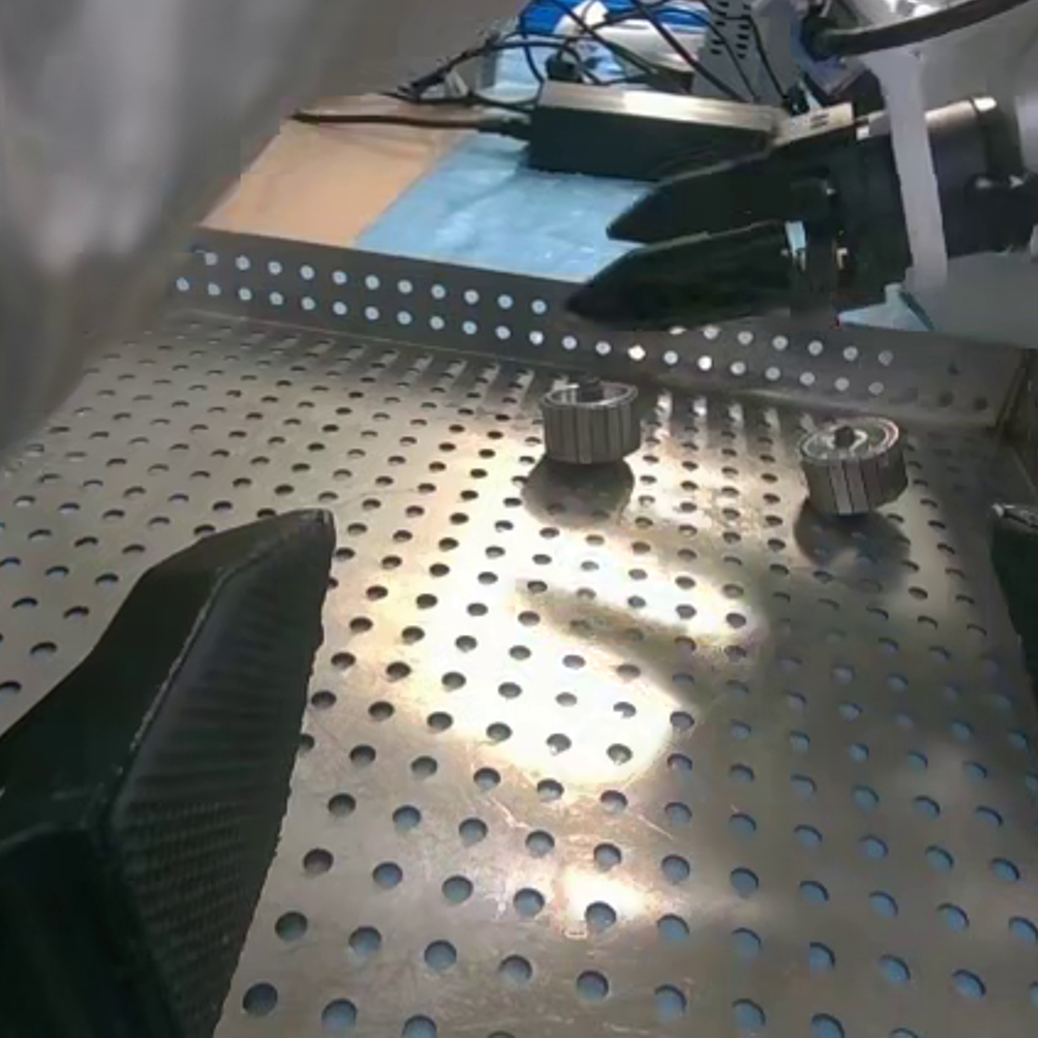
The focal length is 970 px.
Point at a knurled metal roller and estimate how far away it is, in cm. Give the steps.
Location: (852, 460)
Edges: (805, 474), (902, 457)
Apparent size = sqrt((902 - 805)**2 + (474 - 457)**2) = 98 px
Actual size ~ 3.3 cm
Distance from the camera = focal length * actual size / apparent size = 970 * 3.3 / 98 = 32.7 cm
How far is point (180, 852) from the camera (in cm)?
6.6
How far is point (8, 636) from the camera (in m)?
0.246
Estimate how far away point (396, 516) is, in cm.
31.2
